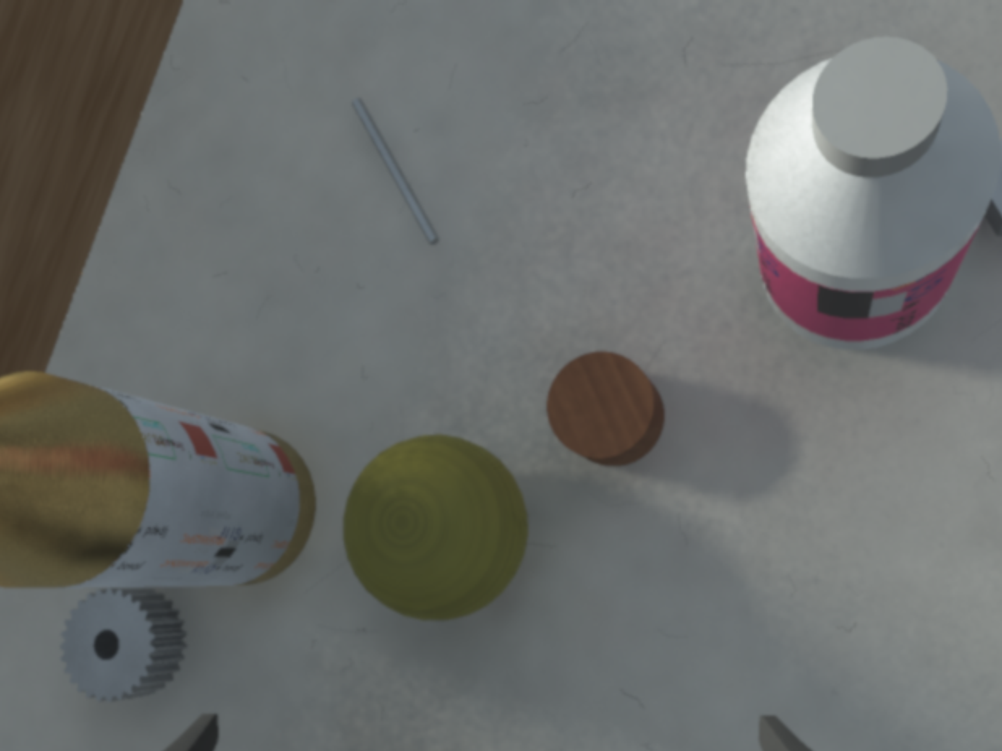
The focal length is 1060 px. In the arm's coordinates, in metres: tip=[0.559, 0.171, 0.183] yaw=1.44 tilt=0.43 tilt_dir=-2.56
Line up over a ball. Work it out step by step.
Ball: at (435, 527)
Going straight down, the gripper lands at: (675, 640)
Gap right in the image ≈ -0.070 m
Gap up in the image ≈ 0.038 m
Image right, in the arm's axes = (cos(yaw), sin(yaw)) = (cos(1.44), sin(1.44)) = (0.130, 0.991)
Image up, in the arm's axes = (-sin(yaw), cos(yaw)) = (-0.991, 0.130)
Move = gap right * image right + gap up * image up = -0.070 * (0.130, 0.991) + 0.038 * (-0.991, 0.130) = (-0.047, -0.064) m
Target = tip + move = (0.559, 0.171) + (-0.047, -0.064) = (0.512, 0.107) m
Distance to move = sqrt((-0.047)^2 + (-0.064)^2) = 0.079 m
Already lined up (within 0.02 m)? 0.079 >= 0.02, so no
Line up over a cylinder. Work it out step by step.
Cylinder: at (605, 409)
Going straight down, the gripper lands at: (675, 640)
Gap right in the image ≈ -0.019 m
Gap up in the image ≈ 0.081 m
Image right, in the arm's axes = (cos(yaw), sin(yaw)) = (cos(1.44), sin(1.44)) = (0.130, 0.991)
Image up, in the arm's axes = (-sin(yaw), cos(yaw)) = (-0.991, 0.130)
Move = gap right * image right + gap up * image up = -0.019 * (0.130, 0.991) + 0.081 * (-0.991, 0.130) = (-0.083, -0.008) m
Target = tip + move = (0.559, 0.171) + (-0.083, -0.008) = (0.476, 0.163) m
Distance to move = sqrt((-0.083)^2 + (-0.008)^2) = 0.083 m
Already lined up (within 0.02 m)? 0.083 >= 0.02, so no
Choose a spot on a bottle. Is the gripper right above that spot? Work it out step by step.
Bottle: at (869, 192)
Going straight down, the gripper lands at: (675, 640)
Gap right in the image ≈ 0.065 m
Gap up in the image ≈ 0.119 m
Image right, in the arm's axes = (cos(yaw), sin(yaw)) = (cos(1.44), sin(1.44)) = (0.130, 0.991)
Image up, in the arm's axes = (-sin(yaw), cos(yaw)) = (-0.991, 0.130)
Move = gap right * image right + gap up * image up = 0.065 * (0.130, 0.991) + 0.119 * (-0.991, 0.130) = (-0.109, 0.080) m
Target = tip + move = (0.559, 0.171) + (-0.109, 0.080) = (0.450, 0.251) m
Distance to move = sqrt((-0.109)^2 + 0.080^2) = 0.135 m
Lined up (within 0.02 m)? 0.135 >= 0.02, so no
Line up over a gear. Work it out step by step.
Gear: at (122, 643)
Going straight down, the gripper lands at: (675, 640)
Gap right in the image ≈ -0.217 m
Gap up in the image ≈ -0.004 m
Image right, in the arm's axes = (cos(yaw), sin(yaw)) = (cos(1.44), sin(1.44)) = (0.130, 0.991)
Image up, in the arm's axes = (-sin(yaw), cos(yaw)) = (-0.991, 0.130)
Move = gap right * image right + gap up * image up = -0.217 * (0.130, 0.991) + (-0.004) * (-0.991, 0.130) = (-0.024, -0.216) m
Target = tip + move = (0.559, 0.171) + (-0.024, -0.216) = (0.535, -0.045) m
Distance to move = sqrt((-0.024)^2 + (-0.216)^2) = 0.217 m
Already lined up (within 0.02 m)? 0.217 >= 0.02, so no
